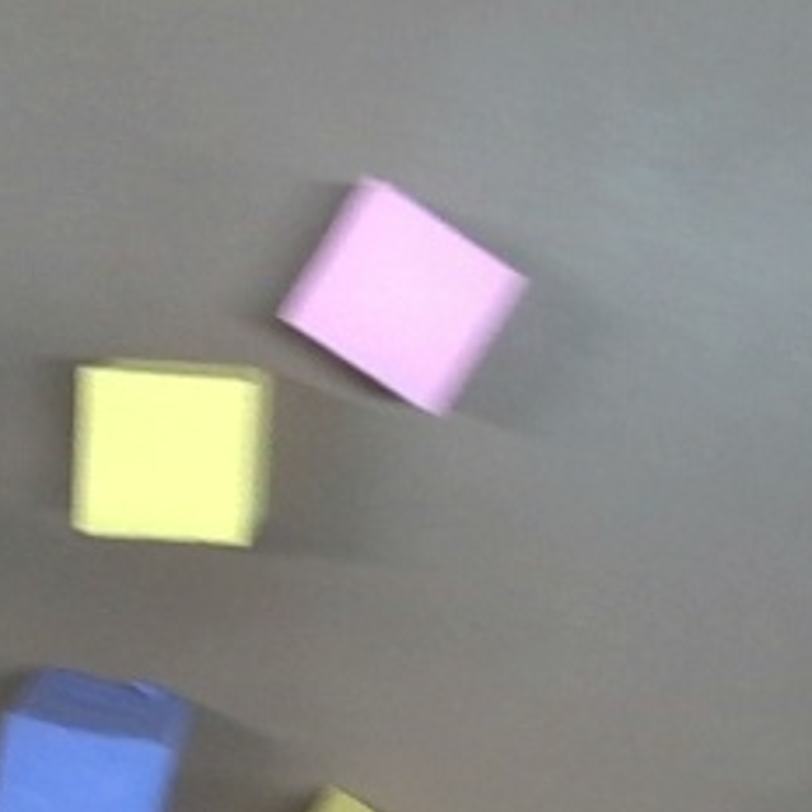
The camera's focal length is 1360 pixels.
Q1. For a loop over y counting up from 0 in top-left-origin pixel coordinates, which is reached first, the purple block seen at (404,299) or the yellow cube seen at (169,439)?
A1. the purple block

Q2. To slide the purple block seen at (404,299) toward the yellow cube seen at (169,439), which way should I push it, right or left, from the camera's view?
A2. left

Q3. If you spun the picture half a turn, which of the purple block seen at (404,299) or the yellow cube seen at (169,439) would sit lower in the frame?
A3. the purple block

Q4. Filling the blank in 'the yellow cube seen at (169,439) is to the ___ of the purple block seen at (404,299)', which word makes it true, left or right?
A4. left

